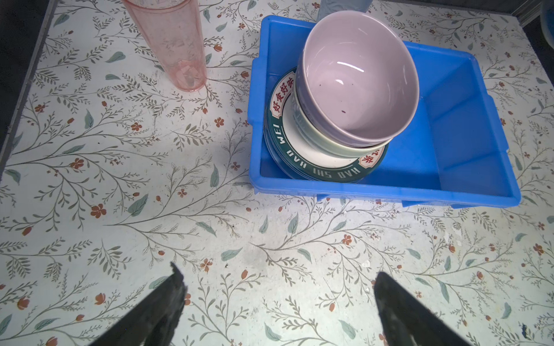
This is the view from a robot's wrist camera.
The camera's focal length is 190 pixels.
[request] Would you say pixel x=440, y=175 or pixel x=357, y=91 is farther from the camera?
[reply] Pixel x=440, y=175
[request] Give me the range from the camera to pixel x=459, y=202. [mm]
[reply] ~249 millimetres
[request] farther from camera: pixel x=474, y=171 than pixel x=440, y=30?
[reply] No
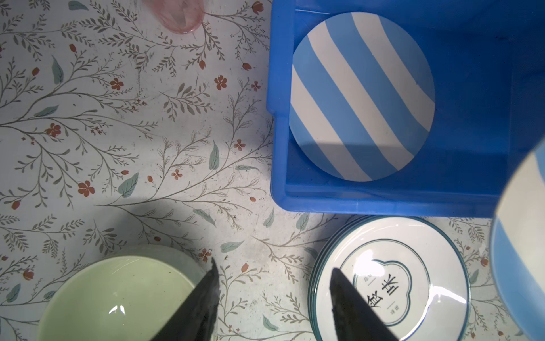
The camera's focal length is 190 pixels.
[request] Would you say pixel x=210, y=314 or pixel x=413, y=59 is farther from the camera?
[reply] Pixel x=413, y=59
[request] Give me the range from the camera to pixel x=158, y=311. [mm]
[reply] ~244 millimetres
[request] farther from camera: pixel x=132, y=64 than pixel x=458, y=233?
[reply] No
